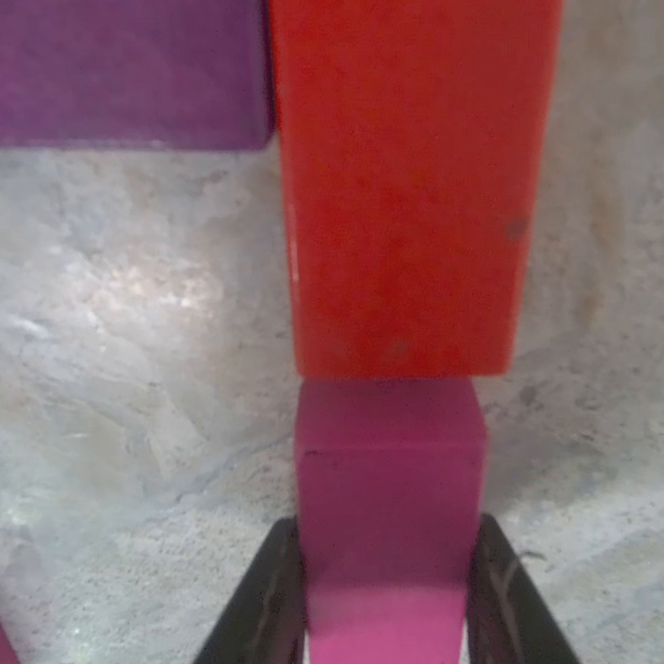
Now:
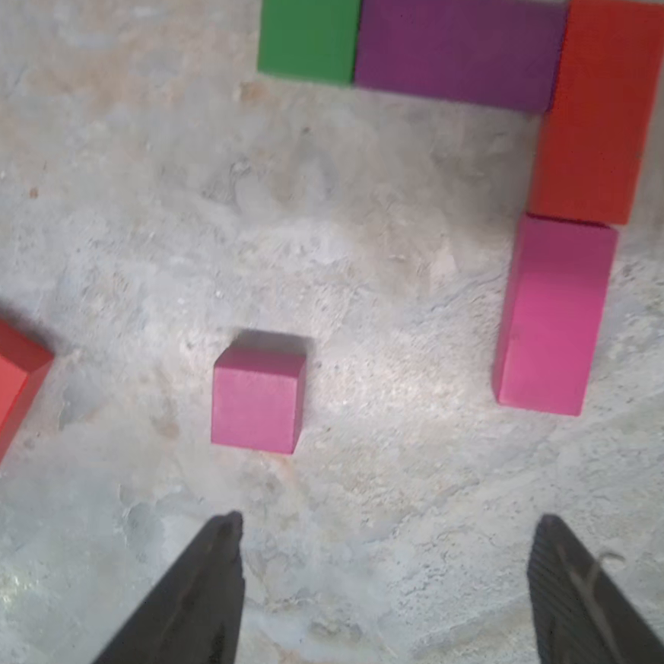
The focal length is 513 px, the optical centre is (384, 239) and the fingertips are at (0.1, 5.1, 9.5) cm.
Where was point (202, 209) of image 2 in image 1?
out of view
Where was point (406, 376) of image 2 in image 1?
[168, 590]
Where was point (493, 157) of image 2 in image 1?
[211, 227]
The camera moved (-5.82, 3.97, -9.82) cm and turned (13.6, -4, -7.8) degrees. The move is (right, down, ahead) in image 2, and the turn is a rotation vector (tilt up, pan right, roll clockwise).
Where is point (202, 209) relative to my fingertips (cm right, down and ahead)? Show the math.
Same point in image 1: out of view, so can't triangulate
Depth by eye: about 18.6 cm
Right of the camera = (x - centre x) * depth / focal length = (202 - 384) * 18.6 / 513 = -6.6 cm
Down from the camera = (y - centre y) * depth / focal length = (209 - 239) * 18.6 / 513 = -1.1 cm
Offset = (right, down, depth) - fingertips = (-6.6, -1.1, 18.6) - (0.1, 5.1, 9.5) = (-6.7, -6.2, 9.1) cm
Between the fingers? no
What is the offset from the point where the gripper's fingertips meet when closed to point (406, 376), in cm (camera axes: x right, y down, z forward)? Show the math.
Same point in image 1: (168, 590)
Lens distortion: small
Without the rotation = (168, 590) rotated by (-13.6, 4, 7.8) degrees = (105, 750)
Disparity in y = 750 - 376 = 374 px
Pixels from centre = 750 - 239 = 511 px
Depth = (focal length * move down - pixels from centre * move ahead) / disparity = (513 * 3.97 - 511 * (-9.82)) / 374 = (2036.61 - (-5018.02)) / 374 = 7054.63 / 374 = 18.9 cm
Right of the camera: about 0.8 cm
Down from the camera: about 4.7 cm
Offset = (right, down, depth) - fingertips = (0.8, 4.7, 18.9) - (0.1, 5.1, 9.5) = (0.7, -0.4, 9.4) cm
Between the fingers? no
